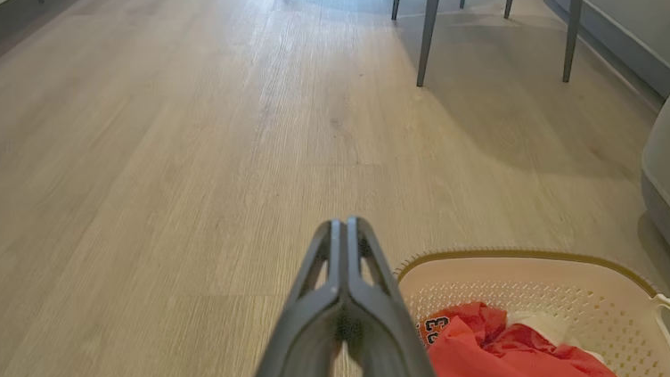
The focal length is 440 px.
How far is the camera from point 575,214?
0.755 metres

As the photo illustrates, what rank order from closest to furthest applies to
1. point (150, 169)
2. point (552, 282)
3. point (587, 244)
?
point (552, 282)
point (587, 244)
point (150, 169)

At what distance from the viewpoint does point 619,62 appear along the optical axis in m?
1.184

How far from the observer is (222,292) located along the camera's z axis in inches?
26.55

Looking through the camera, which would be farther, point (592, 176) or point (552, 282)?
point (592, 176)

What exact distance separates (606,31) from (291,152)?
973 mm

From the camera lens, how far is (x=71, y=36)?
4.886ft

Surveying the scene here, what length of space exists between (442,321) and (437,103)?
65.4 centimetres

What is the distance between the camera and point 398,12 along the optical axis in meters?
1.525

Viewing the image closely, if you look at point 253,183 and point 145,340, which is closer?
point 145,340

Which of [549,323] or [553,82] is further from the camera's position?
[553,82]

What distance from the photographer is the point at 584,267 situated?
1.625 feet

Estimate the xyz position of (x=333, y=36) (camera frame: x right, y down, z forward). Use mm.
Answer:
(-5, -497, 1392)

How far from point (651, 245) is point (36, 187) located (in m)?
1.153

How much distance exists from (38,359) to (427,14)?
1.022 m

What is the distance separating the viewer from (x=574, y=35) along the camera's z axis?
3.489 ft

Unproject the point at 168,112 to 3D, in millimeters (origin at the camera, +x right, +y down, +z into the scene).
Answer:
(-412, -190, 1089)

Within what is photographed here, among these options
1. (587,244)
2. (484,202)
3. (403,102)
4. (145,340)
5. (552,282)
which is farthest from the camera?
(403,102)

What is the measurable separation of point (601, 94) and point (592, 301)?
2.530 ft

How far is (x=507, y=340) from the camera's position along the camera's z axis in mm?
533

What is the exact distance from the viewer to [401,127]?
3.266ft

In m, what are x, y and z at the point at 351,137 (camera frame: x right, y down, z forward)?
(0.036, -0.116, 0.971)

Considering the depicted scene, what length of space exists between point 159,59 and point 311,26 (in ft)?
1.631
